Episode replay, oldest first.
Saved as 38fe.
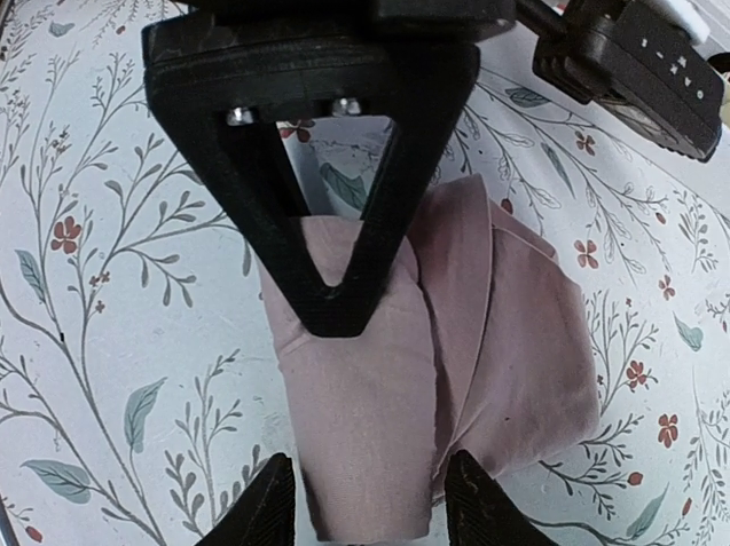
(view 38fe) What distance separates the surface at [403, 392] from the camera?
It's about 10.0 centimeters away.
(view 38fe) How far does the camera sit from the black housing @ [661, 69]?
6.2 centimeters.
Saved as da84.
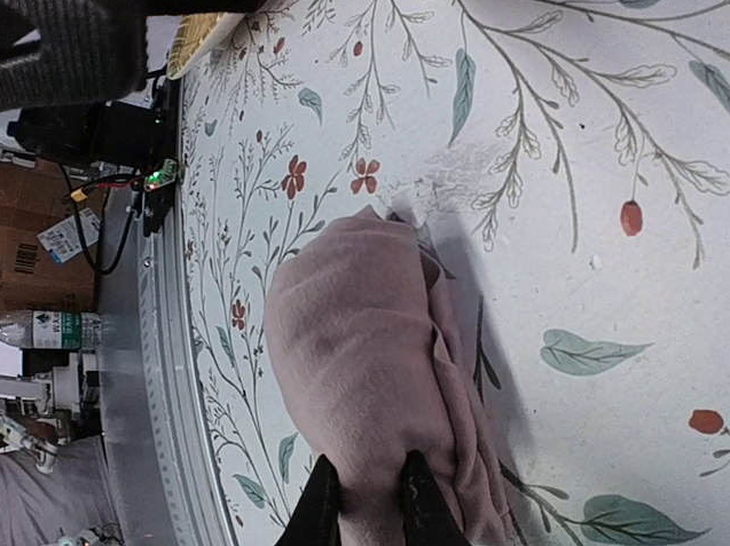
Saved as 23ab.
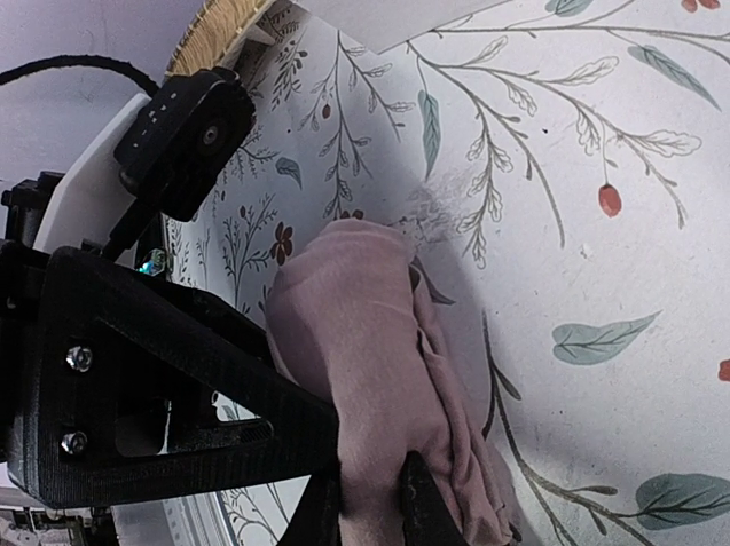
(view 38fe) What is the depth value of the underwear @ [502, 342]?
Close to 11.8 centimeters.
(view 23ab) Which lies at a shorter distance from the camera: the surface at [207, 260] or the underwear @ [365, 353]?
Looks like the underwear @ [365, 353].
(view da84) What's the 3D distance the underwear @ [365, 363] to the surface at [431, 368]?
Straight line: 2.0 centimeters.
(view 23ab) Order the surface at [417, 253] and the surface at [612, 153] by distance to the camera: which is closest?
The surface at [612, 153] is nearer the lens.
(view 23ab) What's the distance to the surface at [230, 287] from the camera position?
Around 20.9 centimeters.
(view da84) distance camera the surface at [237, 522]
Maybe 18.9 centimeters.
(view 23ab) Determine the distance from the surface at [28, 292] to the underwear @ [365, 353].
About 9.2 centimeters.
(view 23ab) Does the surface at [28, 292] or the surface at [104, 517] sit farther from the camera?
The surface at [104, 517] sits farther back.
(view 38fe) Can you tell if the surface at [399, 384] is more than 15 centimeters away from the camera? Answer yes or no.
No
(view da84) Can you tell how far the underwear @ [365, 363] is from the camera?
8.6 centimeters.
